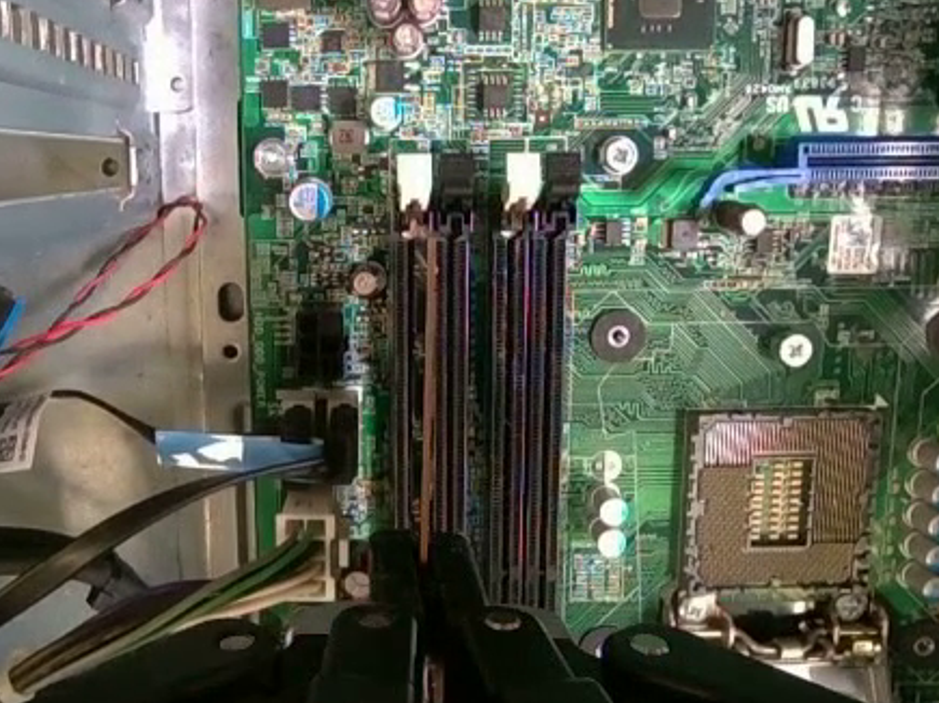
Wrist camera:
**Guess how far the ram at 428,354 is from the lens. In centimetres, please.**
17.5

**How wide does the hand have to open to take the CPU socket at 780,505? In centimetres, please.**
4.1

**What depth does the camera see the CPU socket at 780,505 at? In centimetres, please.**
19.1

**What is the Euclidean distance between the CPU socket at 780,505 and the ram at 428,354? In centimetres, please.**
8.9

